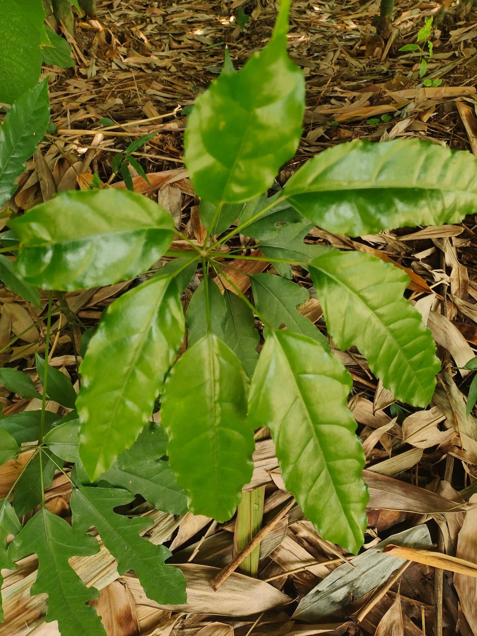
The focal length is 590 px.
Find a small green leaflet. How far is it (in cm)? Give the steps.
Pixel: (313, 434)
Edges: (279, 331), (354, 552)
Apparent span = √((354 - 279)² + (552 - 331)²) = 233 px
Actual span ≈ 13.2 cm
Distance = focal length × actual span / apparent span = 590 × 13.2 / 233 = 33.4 cm
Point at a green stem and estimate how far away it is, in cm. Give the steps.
Pixel: (206, 292)
Edges: (204, 256), (209, 331)
Apparent span = √((209 - 204)² + (331 - 256)²) = 75 px
Actual span ≈ 4.6 cm
Distance = focal length × actual span / apparent span = 590 × 4.6 / 75 = 36.2 cm
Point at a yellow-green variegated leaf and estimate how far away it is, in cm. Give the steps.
Pixel: (377, 322)
Edges: (329, 253), (431, 398)
Apparent span = √((431 - 329)² + (398 - 253)²) = 177 px
Actual span ≈ 10.5 cm
Distance = focal length × actual span / apparent span = 590 × 10.5 / 177 = 35.0 cm
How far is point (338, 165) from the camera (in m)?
0.320
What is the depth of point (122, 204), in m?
0.297
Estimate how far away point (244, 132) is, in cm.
28.3
